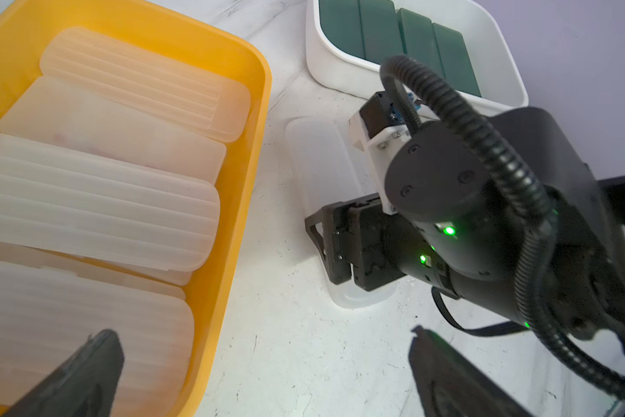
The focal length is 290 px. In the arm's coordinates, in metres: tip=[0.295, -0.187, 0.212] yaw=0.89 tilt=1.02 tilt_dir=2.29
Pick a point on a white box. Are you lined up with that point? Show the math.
White box: at (339, 79)
Where the gripper would land if lowered straight down: (212, 357)
Gap right in the picture ≈ 0.143 m
Gap up in the picture ≈ 0.316 m
Picture right, in the arm's axes = (cos(yaw), sin(yaw)) = (cos(0.89), sin(0.89)) = (0.629, 0.777)
Picture up, in the arm's axes = (-sin(yaw), cos(yaw)) = (-0.777, 0.629)
Move = gap right × picture right + gap up × picture up = 0.143 × (0.629, 0.777) + 0.316 × (-0.777, 0.629) = (-0.156, 0.310) m
New position = tip + move = (0.295, -0.187) + (-0.156, 0.310) = (0.139, 0.123) m
Length of the move = √((-0.156)² + 0.310²) = 0.347 m
Lined up (within 0.02 m)? 0.347 ≥ 0.02, so no
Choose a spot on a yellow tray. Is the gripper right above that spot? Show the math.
Yellow tray: at (9, 50)
Where the gripper would land if lowered straight down: (212, 357)
Gap right in the picture ≈ -0.213 m
Gap up in the picture ≈ 0.229 m
Picture right, in the arm's axes = (cos(yaw), sin(yaw)) = (cos(0.89), sin(0.89)) = (0.629, 0.777)
Picture up, in the arm's axes = (-sin(yaw), cos(yaw)) = (-0.777, 0.629)
Move = gap right × picture right + gap up × picture up = -0.213 × (0.629, 0.777) + 0.229 × (-0.777, 0.629) = (-0.312, -0.021) m
New position = tip + move = (0.295, -0.187) + (-0.312, -0.021) = (-0.017, -0.208) m
Length of the move = √((-0.312)² + (-0.021)²) = 0.313 m
Lined up (within 0.02 m)? 0.313 ≥ 0.02, so no
